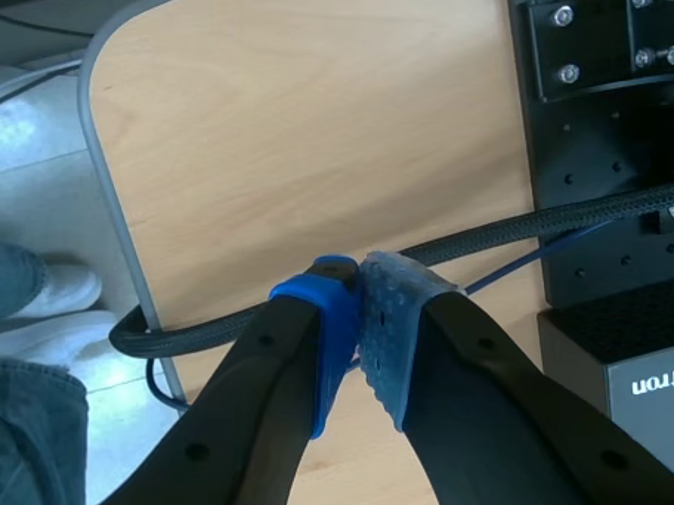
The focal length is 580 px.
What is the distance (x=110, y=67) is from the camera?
0.294 meters

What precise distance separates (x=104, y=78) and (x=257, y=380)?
26.3 cm

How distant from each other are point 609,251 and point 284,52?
22.4 centimetres

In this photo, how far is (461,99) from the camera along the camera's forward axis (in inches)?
12.86

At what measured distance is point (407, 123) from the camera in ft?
1.066

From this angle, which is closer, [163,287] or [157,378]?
[163,287]

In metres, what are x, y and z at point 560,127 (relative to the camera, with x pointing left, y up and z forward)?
(-0.125, 0.070, 0.333)

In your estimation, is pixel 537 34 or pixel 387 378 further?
pixel 537 34

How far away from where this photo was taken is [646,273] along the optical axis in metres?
0.364

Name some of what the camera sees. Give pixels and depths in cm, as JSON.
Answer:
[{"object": "wooden desk", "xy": [302, 114], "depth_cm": 31.5}]

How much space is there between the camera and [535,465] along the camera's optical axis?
72 millimetres

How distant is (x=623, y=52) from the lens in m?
0.314

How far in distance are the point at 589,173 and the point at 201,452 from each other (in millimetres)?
325

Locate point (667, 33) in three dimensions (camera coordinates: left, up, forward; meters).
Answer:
(-0.162, 0.108, 0.292)

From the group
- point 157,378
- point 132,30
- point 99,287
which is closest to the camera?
point 132,30

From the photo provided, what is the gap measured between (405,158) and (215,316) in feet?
0.465

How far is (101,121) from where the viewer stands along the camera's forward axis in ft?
0.985

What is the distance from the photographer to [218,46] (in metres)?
0.299
